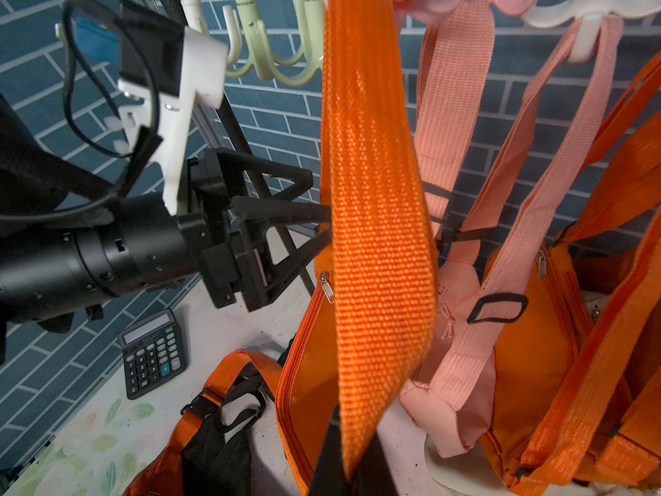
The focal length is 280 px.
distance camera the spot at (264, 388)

52.4cm.

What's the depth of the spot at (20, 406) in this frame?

The camera is 54.8cm from the spot at (20, 406).

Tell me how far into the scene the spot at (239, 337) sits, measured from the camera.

It's roughly 61.3cm from the lens.

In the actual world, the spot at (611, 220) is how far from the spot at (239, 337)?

Around 61.9cm.

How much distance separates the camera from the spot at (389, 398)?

I'd estimate 7.0cm.

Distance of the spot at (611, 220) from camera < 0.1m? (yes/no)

No.

